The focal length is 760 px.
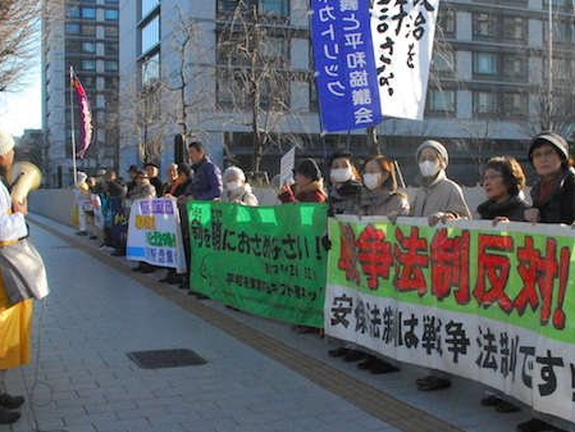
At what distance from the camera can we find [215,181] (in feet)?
38.2

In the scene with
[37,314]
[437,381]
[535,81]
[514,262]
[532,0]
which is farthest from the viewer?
[532,0]

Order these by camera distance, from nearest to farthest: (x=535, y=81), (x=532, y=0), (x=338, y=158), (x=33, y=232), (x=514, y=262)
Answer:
(x=514, y=262) < (x=338, y=158) < (x=33, y=232) < (x=535, y=81) < (x=532, y=0)

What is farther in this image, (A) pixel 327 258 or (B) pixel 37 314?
(B) pixel 37 314

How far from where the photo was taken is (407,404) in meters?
5.71

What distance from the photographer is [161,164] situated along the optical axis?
48638 mm

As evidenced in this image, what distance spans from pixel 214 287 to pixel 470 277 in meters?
5.55

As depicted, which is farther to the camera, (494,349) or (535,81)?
(535,81)

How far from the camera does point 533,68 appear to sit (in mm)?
47102

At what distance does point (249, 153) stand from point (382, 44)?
42.0 meters

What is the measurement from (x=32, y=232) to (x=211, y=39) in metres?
26.4

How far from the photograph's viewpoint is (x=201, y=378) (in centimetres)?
652

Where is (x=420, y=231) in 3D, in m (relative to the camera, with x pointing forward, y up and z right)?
(6.12, -0.12, 1.08)

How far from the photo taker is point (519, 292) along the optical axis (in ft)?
16.7

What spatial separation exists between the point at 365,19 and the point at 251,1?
4263cm

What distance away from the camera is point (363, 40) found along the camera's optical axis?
9.46 m

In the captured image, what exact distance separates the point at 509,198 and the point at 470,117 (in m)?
50.8

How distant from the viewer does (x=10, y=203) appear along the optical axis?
5377 mm

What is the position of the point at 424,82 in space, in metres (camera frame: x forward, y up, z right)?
(10.24, 1.81, 1.86)

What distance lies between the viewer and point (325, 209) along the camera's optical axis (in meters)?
7.81

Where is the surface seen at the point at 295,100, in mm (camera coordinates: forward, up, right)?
(47885, 7254, 506)

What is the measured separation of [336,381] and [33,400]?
7.84ft

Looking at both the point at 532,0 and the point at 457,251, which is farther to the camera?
the point at 532,0
